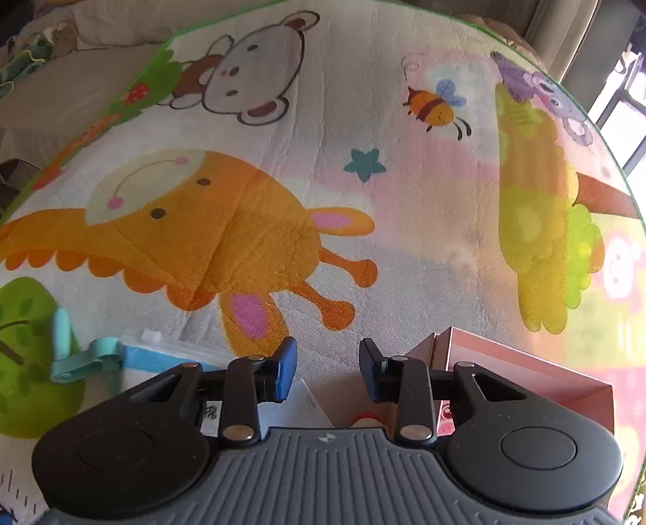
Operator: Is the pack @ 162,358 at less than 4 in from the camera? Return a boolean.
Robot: false
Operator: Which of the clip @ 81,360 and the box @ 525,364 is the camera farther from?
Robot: The box, by depth.
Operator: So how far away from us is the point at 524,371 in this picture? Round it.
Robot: About 17 cm from the camera.
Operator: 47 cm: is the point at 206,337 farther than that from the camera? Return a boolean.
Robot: false
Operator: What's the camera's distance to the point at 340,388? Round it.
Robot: Estimated at 20 cm.
